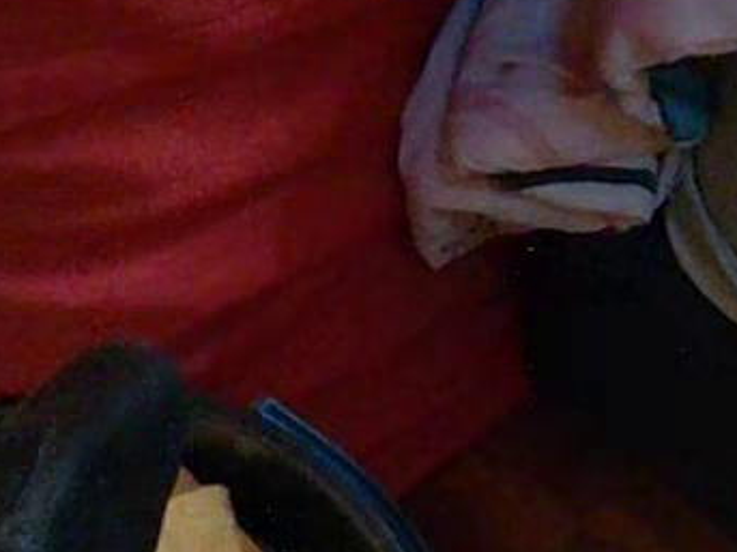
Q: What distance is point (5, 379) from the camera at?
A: 29.3 centimetres
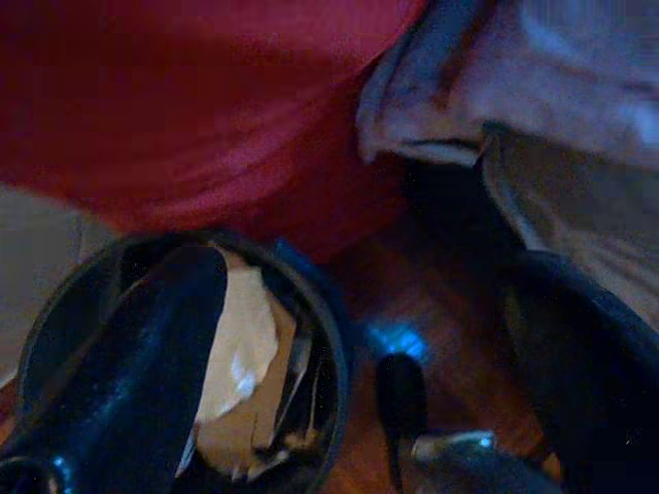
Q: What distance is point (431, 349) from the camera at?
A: 58.9 centimetres
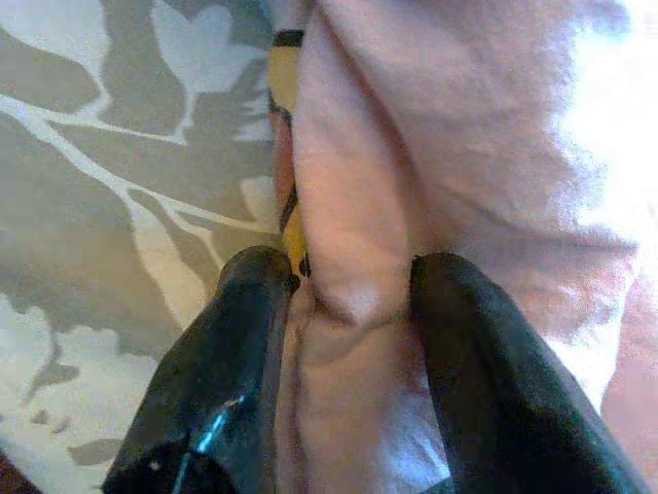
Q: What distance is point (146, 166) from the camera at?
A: 10.9 centimetres
